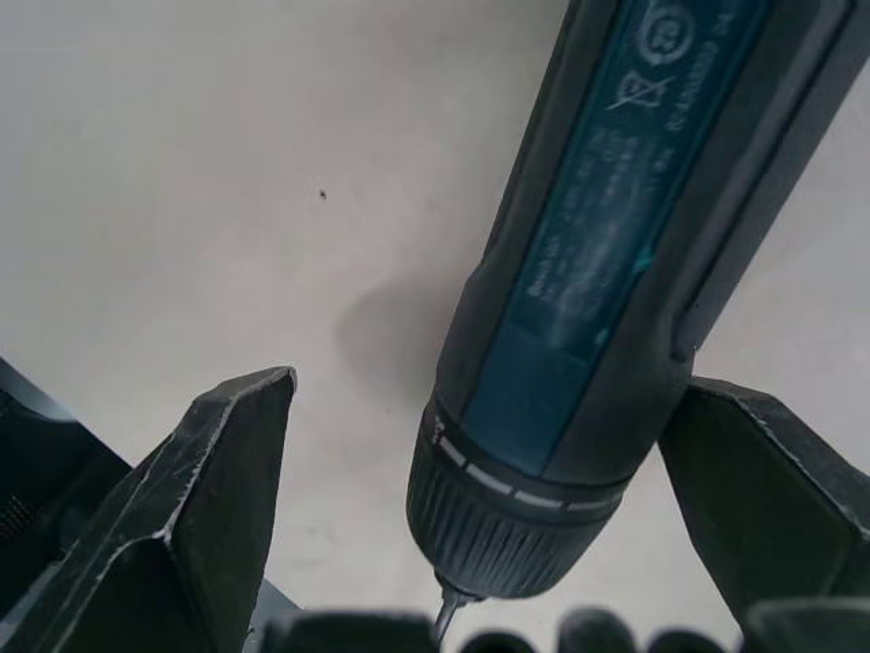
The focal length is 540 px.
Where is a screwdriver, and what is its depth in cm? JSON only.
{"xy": [684, 112], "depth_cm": 6.2}
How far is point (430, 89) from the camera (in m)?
0.093
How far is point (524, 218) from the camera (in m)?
0.070
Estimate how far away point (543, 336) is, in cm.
7.3
